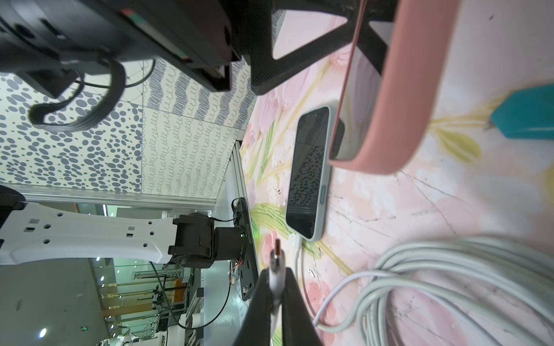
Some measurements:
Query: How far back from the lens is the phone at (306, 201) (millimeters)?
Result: Approximately 236 mm
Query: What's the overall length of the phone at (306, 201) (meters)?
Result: Approximately 0.148 m
